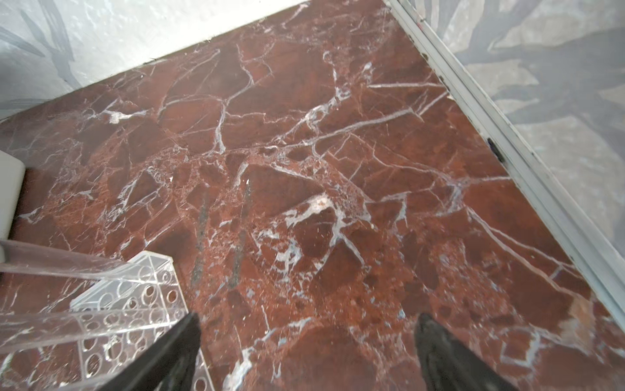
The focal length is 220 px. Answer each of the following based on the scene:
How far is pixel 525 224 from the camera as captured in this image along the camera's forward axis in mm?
186

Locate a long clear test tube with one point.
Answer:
(61, 264)

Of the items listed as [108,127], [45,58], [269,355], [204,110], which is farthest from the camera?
[45,58]

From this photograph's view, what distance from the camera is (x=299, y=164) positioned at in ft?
0.810

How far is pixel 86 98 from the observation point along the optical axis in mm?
366

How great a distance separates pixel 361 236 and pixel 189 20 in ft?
1.447

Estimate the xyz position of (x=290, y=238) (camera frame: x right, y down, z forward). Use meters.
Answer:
(-0.013, 0.039, 0.217)

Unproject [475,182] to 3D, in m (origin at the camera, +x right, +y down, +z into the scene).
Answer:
(0.160, -0.013, 0.206)

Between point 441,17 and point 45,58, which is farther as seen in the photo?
point 45,58

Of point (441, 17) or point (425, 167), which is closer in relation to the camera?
point (425, 167)

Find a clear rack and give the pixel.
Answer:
(135, 305)

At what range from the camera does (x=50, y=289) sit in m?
0.242

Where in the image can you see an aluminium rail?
(507,142)

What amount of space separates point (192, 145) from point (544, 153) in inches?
16.18

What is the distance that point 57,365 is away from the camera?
0.692 ft

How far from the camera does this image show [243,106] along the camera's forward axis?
0.972ft

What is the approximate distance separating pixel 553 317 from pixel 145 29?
608 millimetres

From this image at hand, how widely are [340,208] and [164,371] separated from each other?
174 mm

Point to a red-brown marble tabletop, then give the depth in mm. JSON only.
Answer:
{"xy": [338, 152], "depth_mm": 244}

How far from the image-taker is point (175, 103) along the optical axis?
1.057ft

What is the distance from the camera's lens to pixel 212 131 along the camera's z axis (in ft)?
0.948
